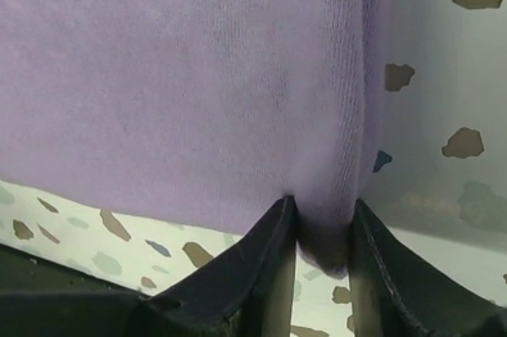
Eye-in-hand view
Q1. How much more forward travel do the fingers need to be level with the purple cloth at (x=149, y=14)? Roughly is fine. Use a full sentence.
A1. The approach-axis offset between the TCP and the purple cloth at (x=149, y=14) is 0.02 metres.

Q2. How should I move, left or right, to get my gripper in line with the purple cloth at (x=149, y=14)? Use a full sentence.
A2. To line up with the purple cloth at (x=149, y=14), the gripper must shift left.

